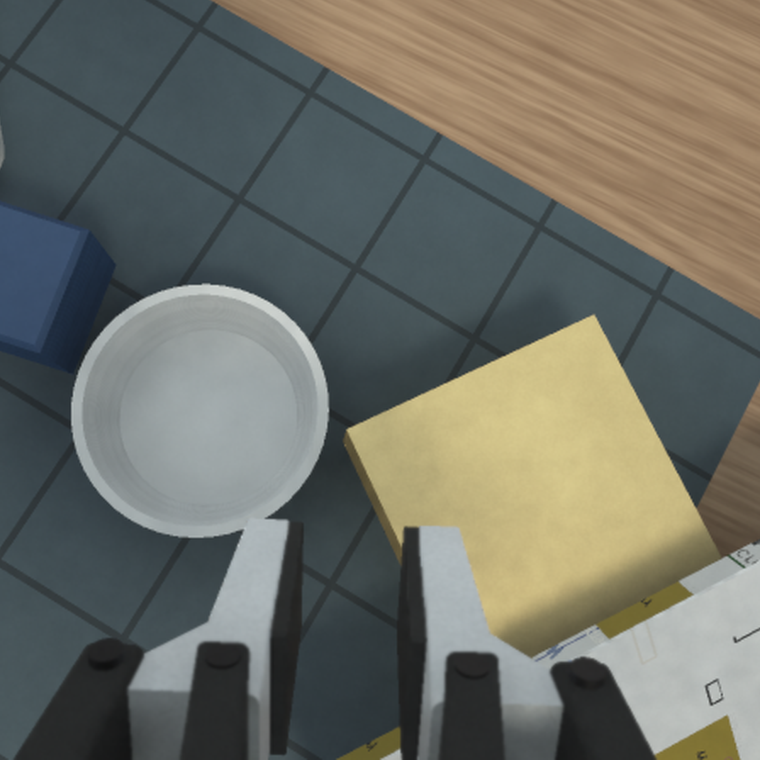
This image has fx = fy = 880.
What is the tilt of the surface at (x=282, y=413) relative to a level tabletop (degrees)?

roughly 0°

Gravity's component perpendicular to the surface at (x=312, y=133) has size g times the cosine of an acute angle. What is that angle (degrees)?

roughly 0°

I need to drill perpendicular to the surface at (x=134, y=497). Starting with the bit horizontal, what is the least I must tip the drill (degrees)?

roughly 17°

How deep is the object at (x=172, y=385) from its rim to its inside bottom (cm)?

roughly 2 centimeters

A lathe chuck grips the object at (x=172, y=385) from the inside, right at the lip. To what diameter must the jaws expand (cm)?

roughly 6 centimeters

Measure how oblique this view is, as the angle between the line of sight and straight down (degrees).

roughly 10°

